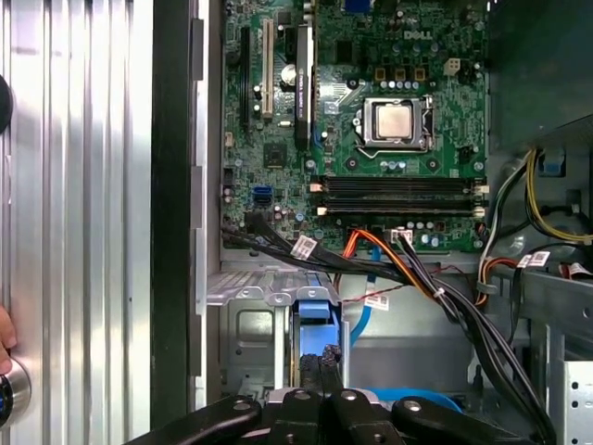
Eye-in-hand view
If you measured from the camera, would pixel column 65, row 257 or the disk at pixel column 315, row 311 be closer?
The disk at pixel column 315, row 311.
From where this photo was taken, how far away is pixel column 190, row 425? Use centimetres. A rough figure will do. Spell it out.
Ten centimetres.
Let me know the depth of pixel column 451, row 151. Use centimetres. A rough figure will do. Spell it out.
Thirty-four centimetres.
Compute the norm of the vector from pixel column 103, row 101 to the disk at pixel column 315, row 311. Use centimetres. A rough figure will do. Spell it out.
Thirty-one centimetres.
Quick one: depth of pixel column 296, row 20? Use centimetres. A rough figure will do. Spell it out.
Thirty-four centimetres.
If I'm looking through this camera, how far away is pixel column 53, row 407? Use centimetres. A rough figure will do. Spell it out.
Thirty-six centimetres.
